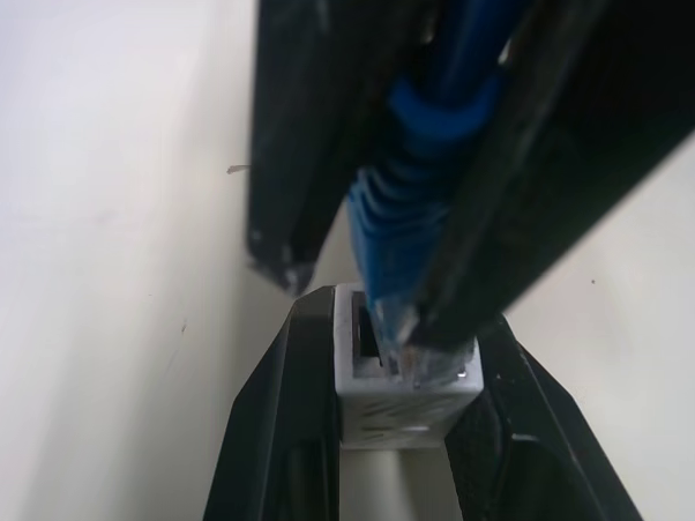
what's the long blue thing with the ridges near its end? it looks like a network cable with a ridged blue boot.
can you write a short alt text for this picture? close-up of dark gripper fingers around a blue cable and a small white box-shaped connector, over a pale surface.
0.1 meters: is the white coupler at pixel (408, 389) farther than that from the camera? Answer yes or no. No
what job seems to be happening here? it looks like a cable's plug is being put into or taken out of a white socket.
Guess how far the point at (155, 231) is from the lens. About 0.115 meters
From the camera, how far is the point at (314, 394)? About 0.062 meters
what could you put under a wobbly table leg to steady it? a folded piece of cardboard
